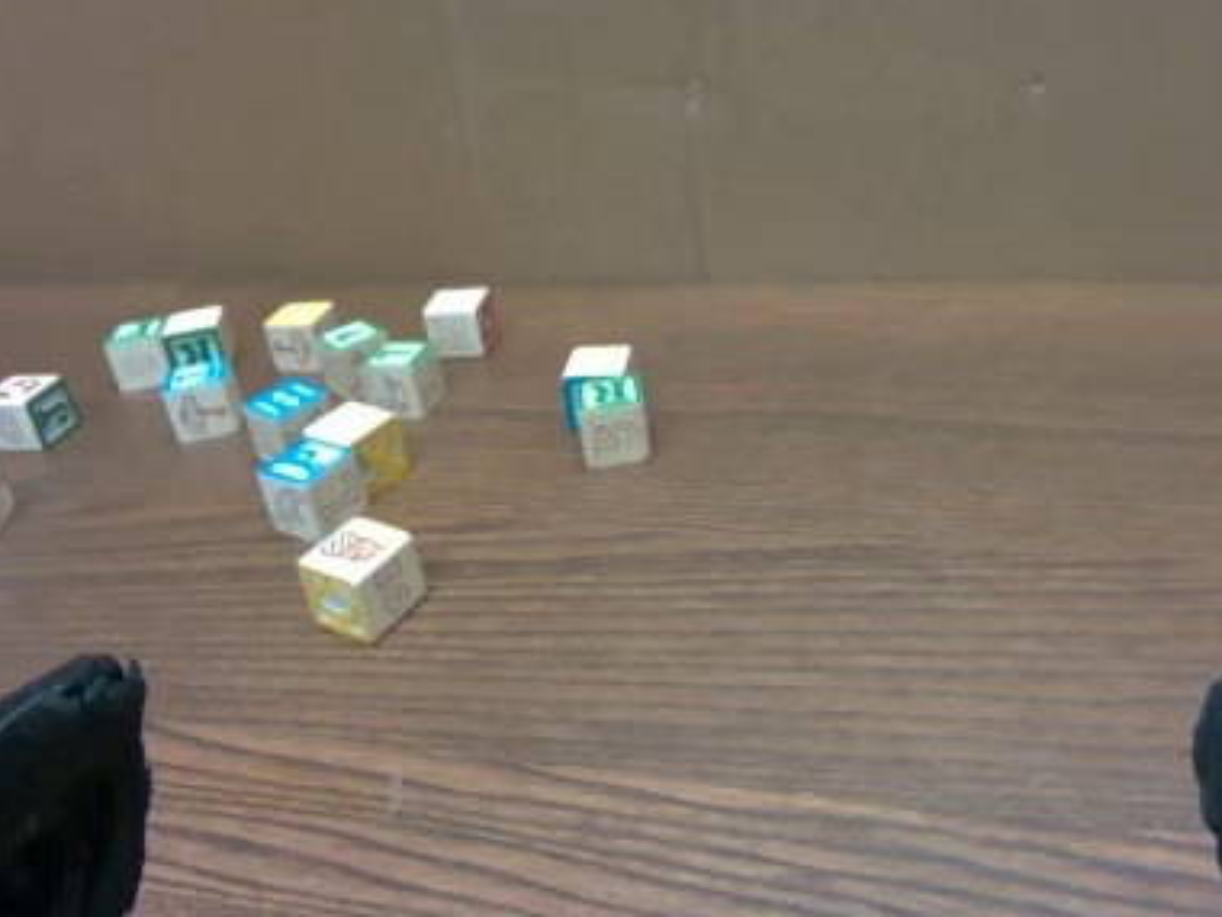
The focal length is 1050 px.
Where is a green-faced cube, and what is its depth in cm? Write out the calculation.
Position in the image: (27, 413)
Opposite edges: (12, 377), (43, 448)
Size in pixels = √((43 − 12)² + (448 − 377)²) = 77 px
True size ≈ 4.0 cm
Distance = focal length × true size / size in pixels = 1050 × 4.0 / 77 = 54.5 cm
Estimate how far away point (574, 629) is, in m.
0.38
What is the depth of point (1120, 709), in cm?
32.1
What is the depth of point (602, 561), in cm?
41.4
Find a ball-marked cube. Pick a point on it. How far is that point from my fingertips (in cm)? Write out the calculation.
Where the fingertips would meet: at (699, 717), depth ≈ 9.5 cm
Ball-marked cube: at (364, 574), depth ≈ 37.4 cm
Ahead = object depth − fingertip depth = 37.4 − 9.5 = 27.9 cm
Right of the fingertips ≈ -12.1 cm
Down from the fingertips ≈ 5.1 cm
Straight-line distance = √(ahead² + right² + down²) = √(27.9² + (-12.1)² + 5.1²) = 30.8 cm
